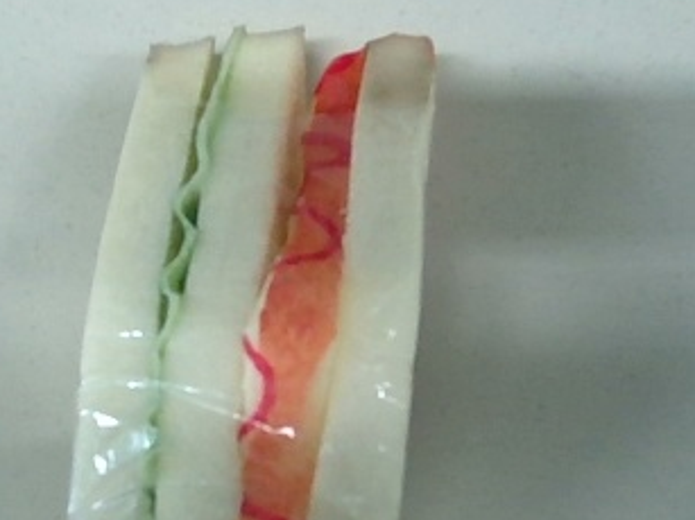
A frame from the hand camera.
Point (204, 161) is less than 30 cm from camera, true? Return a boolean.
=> True
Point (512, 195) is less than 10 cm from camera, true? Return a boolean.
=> False
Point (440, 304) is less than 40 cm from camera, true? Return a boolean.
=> True
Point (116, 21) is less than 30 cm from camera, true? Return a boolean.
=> True
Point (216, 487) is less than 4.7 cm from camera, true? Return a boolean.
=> False
